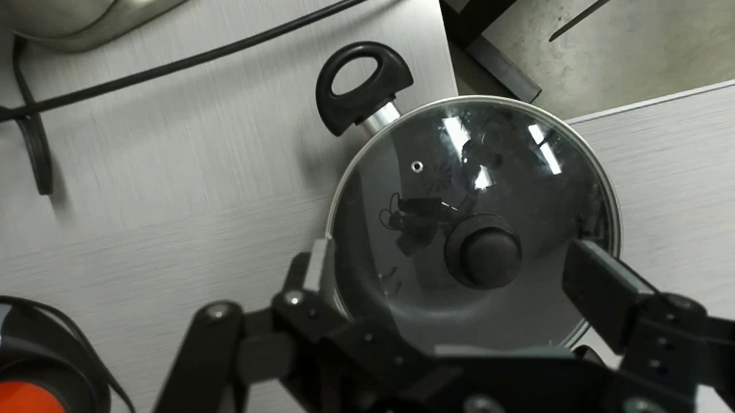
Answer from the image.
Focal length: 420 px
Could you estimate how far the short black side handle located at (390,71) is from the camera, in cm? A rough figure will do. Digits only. 35
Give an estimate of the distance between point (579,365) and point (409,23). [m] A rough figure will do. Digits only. 0.42
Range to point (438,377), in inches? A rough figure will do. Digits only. 3
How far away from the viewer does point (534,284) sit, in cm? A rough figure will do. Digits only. 36
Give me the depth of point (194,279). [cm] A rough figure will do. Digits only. 48
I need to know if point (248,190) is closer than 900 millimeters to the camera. Yep.
